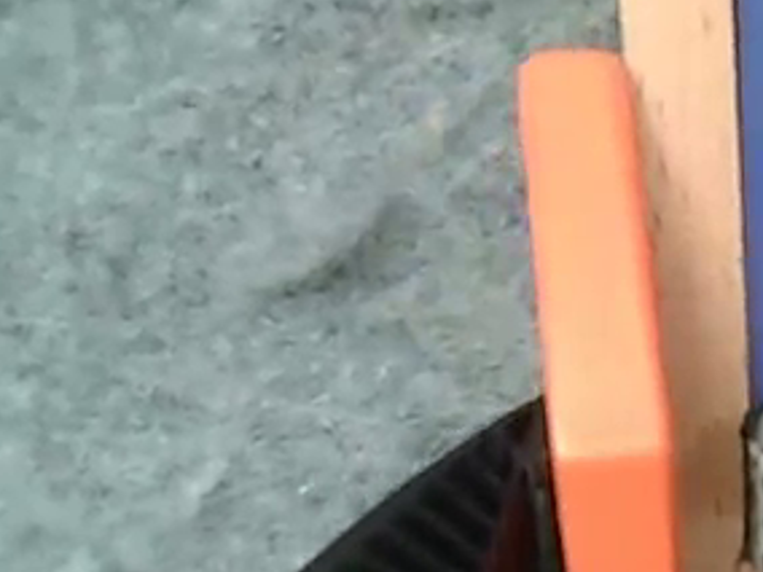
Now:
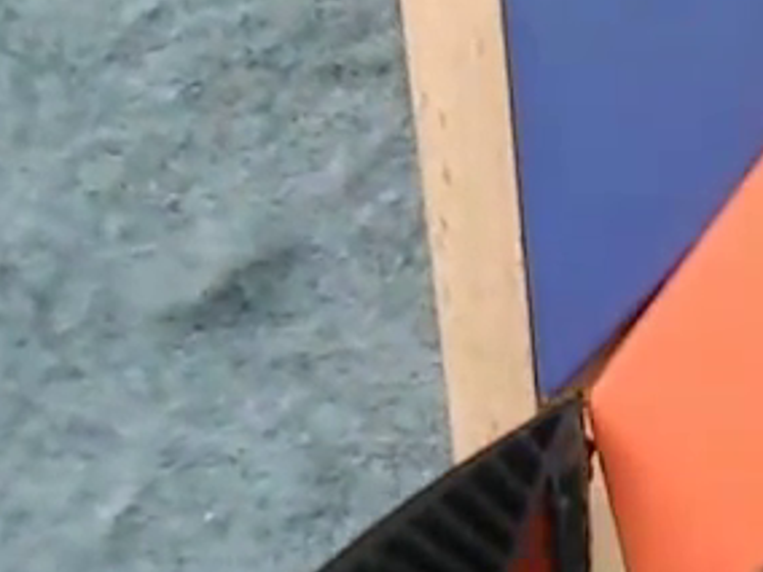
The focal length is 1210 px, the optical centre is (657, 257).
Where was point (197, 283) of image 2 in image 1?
[285, 246]
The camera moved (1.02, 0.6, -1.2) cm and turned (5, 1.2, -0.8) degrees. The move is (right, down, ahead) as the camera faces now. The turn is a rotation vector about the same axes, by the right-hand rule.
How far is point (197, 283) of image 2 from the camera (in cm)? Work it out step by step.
Same point in image 1: (285, 246)
Lens distortion: small
Without the rotation = (285, 246) rotated by (-5, -1.2, 0.8) degrees = (255, 347)
Shift in y = 347 - 283 = 64 px
Pixels from centre = 347 - 257 = 90 px
Depth = (focal length * move down - pixels from centre * move ahead) / shift = (1210 * 0.6 - 90 * (-1.2)) / 64 = (726 - (-108)) / 64 = 834 / 64 = 13.0 cm
